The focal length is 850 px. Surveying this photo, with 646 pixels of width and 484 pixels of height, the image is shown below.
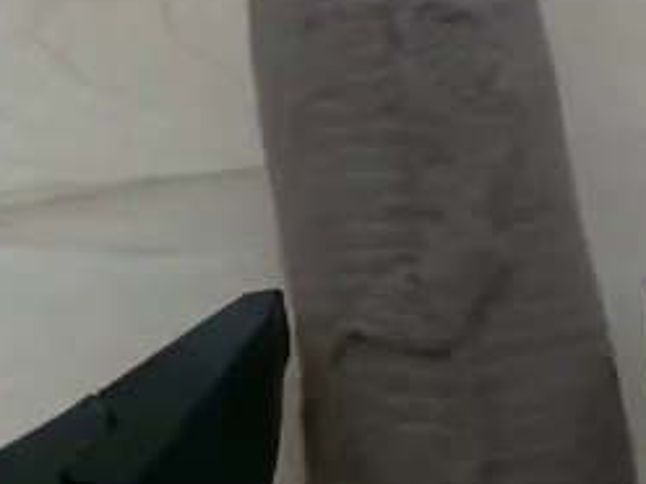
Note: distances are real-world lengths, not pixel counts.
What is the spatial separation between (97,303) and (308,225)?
0.042 metres

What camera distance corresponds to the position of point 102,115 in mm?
131

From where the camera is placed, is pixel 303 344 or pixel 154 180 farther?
pixel 154 180

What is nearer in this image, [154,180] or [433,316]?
[433,316]

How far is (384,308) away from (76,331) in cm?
5.3

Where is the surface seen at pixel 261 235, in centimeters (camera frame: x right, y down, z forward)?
(-0.9, -0.1, 12.8)

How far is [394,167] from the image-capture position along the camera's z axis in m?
0.098

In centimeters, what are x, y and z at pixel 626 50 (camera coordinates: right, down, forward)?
(4.7, -3.0, 12.6)

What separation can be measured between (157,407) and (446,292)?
3.6 cm

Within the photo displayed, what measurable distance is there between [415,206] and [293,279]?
19 millimetres

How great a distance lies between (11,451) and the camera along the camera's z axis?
68 mm

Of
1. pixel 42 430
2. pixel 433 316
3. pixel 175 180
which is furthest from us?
pixel 175 180

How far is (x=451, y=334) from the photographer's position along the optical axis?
96 millimetres

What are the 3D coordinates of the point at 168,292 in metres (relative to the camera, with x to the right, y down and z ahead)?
(-0.023, 0.007, 0.128)

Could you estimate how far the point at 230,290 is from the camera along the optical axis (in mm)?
128

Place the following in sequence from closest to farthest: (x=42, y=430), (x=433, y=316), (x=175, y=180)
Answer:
(x=42, y=430)
(x=433, y=316)
(x=175, y=180)

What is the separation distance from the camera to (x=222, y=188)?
0.423 feet

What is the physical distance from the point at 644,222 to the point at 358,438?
0.057 meters

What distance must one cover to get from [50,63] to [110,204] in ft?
0.080

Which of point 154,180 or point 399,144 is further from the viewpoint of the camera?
point 154,180

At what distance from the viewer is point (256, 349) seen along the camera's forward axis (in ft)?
0.298

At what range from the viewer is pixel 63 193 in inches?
5.15

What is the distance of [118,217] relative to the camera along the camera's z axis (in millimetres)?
130
